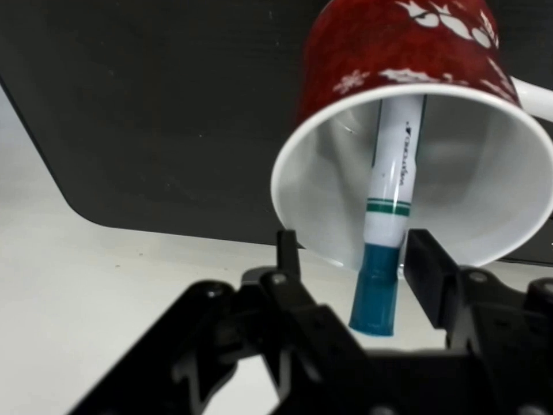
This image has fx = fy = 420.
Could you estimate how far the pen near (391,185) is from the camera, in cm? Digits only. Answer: 15
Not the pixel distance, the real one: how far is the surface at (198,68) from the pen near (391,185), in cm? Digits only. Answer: 12
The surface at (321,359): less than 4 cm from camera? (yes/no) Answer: No
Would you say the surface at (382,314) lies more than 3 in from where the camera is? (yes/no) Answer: Yes
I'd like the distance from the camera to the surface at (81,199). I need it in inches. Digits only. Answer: 12
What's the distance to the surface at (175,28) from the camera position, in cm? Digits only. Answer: 21
